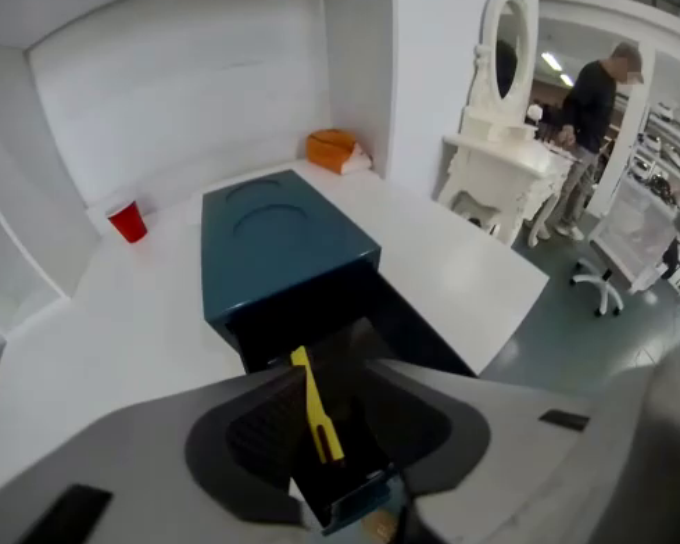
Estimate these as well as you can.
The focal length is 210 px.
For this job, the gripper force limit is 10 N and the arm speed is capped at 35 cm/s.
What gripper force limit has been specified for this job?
10 N

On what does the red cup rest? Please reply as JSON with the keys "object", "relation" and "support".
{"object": "red cup", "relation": "on", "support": "white surface"}

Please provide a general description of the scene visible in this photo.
A gripper is positioned over a white surface enclosed by white walls, in front of a dark interior that appears to be an open drawer. A few items rest on the surface, and a yellow object is visible near the gripper. In the background, a person stands beside an ornate white vanity table with an oval mirror, near shelving and a wheeled piece of furniture.

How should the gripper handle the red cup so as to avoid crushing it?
Grasp its sides gently, with light force.

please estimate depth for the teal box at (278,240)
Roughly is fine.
Roughly 19 cm from the viewpoint.

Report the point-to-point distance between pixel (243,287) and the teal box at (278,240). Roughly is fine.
About 6 cm apart.

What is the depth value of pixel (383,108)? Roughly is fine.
That's 34 cm.

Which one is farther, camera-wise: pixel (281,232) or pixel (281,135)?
That's pixel (281,135).

